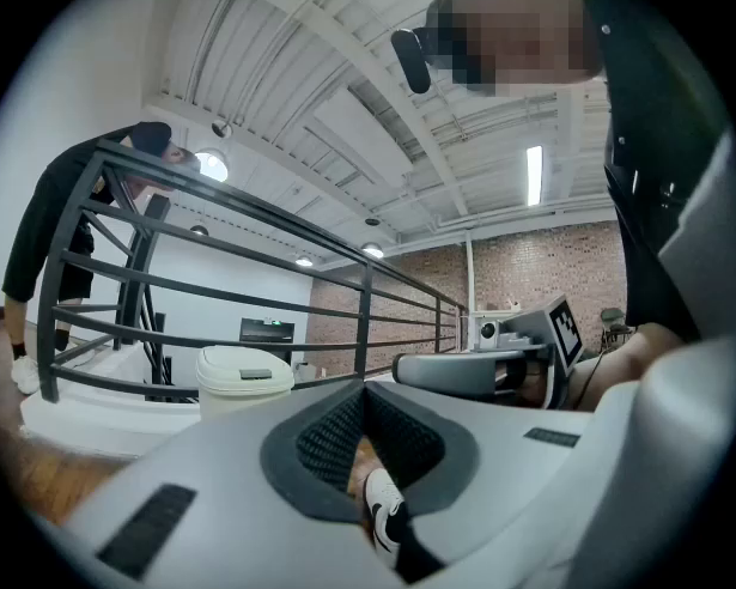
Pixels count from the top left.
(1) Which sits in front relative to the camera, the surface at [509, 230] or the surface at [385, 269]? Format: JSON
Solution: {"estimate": "surface at [385, 269]"}
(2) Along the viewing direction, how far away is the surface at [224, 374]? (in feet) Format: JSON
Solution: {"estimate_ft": 1.0}
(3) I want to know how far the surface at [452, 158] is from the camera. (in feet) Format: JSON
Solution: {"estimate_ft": 8.9}
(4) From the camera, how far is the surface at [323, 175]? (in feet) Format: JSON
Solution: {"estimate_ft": 11.4}
